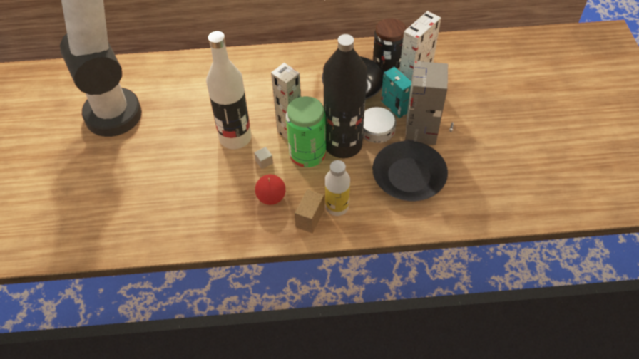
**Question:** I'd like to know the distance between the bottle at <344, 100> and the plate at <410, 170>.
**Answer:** Around 0.24 m, point to point.

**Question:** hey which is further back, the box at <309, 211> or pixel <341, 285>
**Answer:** Pixel <341, 285>, it's more distant.

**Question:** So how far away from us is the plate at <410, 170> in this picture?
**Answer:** Looks like 1.43 m.

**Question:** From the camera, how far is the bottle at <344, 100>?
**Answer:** That's 1.30 m.

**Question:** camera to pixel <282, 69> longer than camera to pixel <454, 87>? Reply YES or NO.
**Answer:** NO

